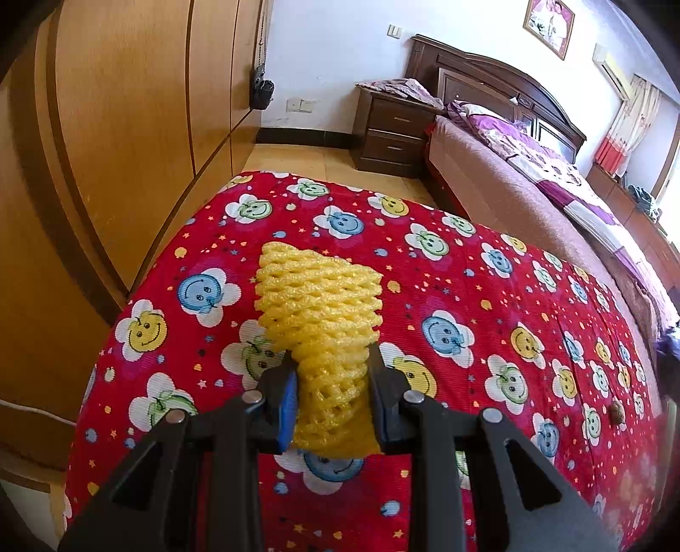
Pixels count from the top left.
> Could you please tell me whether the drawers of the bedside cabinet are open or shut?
They are shut.
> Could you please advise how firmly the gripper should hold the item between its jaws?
Gently, as it looks soft and squashable.
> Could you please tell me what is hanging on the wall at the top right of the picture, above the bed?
It is a framed picture.
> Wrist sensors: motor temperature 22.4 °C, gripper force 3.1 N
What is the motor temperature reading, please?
22.4 °C
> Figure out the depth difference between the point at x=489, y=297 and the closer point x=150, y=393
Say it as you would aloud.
eight centimetres
